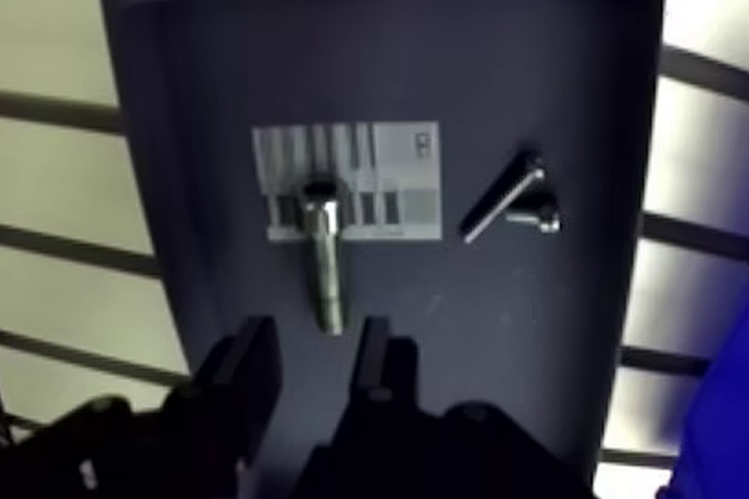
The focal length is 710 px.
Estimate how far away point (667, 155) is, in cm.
19.2
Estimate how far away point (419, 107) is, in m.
0.178
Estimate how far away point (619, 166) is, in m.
0.174
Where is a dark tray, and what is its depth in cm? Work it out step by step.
Location: (463, 22)
Edge pixels: (144, 201), (639, 201)
Size in the image = 639 - 144 = 495 px
Physical size ≈ 12.4 cm
Distance from the camera = focal length × physical size / size in the image = 710 × 12.4 / 495 = 17.8 cm
